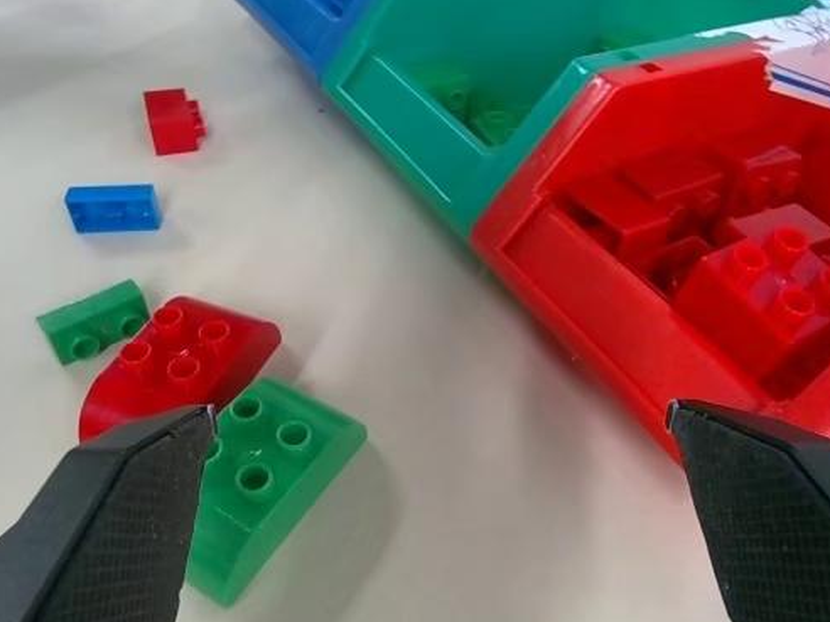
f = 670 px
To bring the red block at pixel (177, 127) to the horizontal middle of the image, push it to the right.
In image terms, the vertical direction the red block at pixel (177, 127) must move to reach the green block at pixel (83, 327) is down.
